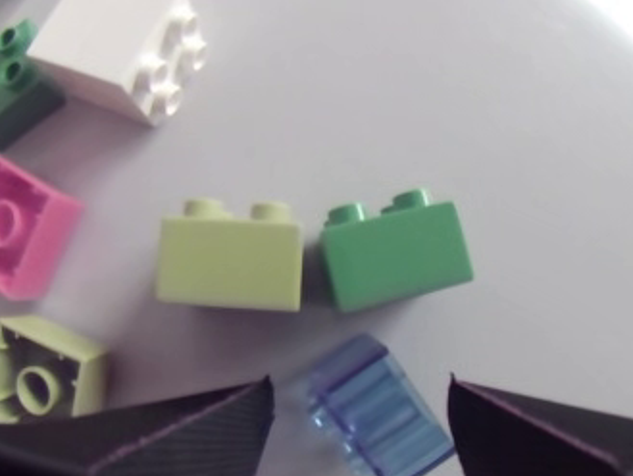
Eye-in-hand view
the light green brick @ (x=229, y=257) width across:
2.0 cm
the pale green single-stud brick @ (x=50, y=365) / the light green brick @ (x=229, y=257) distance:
6.1 cm
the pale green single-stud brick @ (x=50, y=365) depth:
9.3 cm
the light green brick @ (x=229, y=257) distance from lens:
9.0 cm
